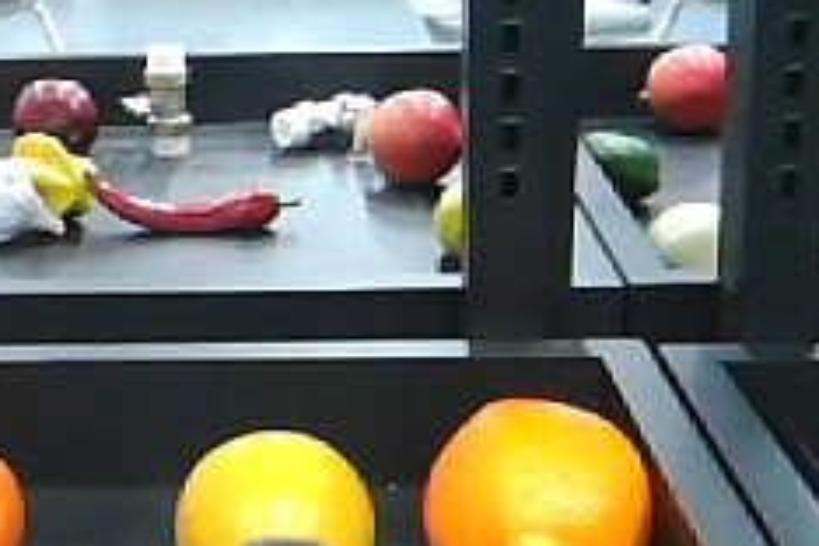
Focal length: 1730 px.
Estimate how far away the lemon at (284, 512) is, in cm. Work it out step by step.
True span ≈ 8.0 cm
Endpoints: (178, 524), (369, 503)
Span in pixels = sqrt((369 - 178)^2 + (524 - 503)^2) = 192 px
Depth = focal length * true span / span in pixels = 1730 * 8.0 / 192 = 72.1 cm
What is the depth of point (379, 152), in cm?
142.1
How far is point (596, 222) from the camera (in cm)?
105.3
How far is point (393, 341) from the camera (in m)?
0.878
